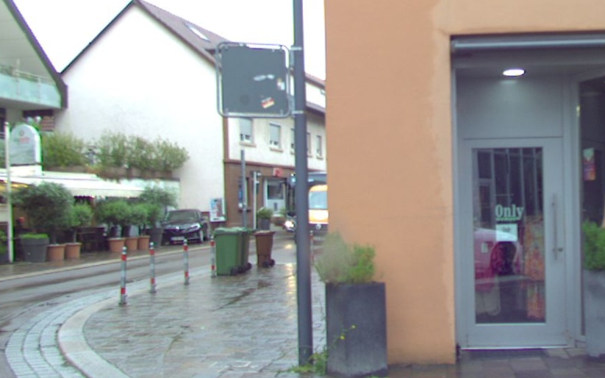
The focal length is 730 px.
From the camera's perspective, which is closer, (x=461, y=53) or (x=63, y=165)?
(x=461, y=53)

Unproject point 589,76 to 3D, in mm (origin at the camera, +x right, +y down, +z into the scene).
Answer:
(2743, -1046, 6736)

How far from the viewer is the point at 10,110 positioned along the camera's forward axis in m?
36.9

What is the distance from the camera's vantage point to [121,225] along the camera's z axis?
26672 mm

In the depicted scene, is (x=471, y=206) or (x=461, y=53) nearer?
(x=461, y=53)

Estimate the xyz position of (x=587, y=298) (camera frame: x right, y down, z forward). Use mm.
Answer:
(2783, 1043, 6828)

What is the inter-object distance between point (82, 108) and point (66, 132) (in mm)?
1418

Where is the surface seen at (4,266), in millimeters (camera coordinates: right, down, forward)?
(-8803, 2274, 23376)

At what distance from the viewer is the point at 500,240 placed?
710 centimetres

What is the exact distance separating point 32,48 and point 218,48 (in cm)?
3166

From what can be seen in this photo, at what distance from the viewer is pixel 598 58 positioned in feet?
20.9

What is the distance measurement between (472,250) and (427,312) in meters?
0.97

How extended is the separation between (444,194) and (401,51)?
51.7 inches

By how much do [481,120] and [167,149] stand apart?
1166 inches

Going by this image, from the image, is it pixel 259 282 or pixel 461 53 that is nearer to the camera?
pixel 461 53

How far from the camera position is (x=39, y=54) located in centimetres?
3612

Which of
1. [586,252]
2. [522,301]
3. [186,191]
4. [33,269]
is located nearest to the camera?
[586,252]

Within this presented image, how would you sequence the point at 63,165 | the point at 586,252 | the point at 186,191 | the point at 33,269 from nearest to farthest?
the point at 586,252
the point at 33,269
the point at 63,165
the point at 186,191

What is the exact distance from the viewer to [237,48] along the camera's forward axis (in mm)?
6846

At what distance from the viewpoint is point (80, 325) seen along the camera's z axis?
422 inches

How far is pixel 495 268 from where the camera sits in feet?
26.7

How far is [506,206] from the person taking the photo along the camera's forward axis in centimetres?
696

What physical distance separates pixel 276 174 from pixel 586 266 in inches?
1313
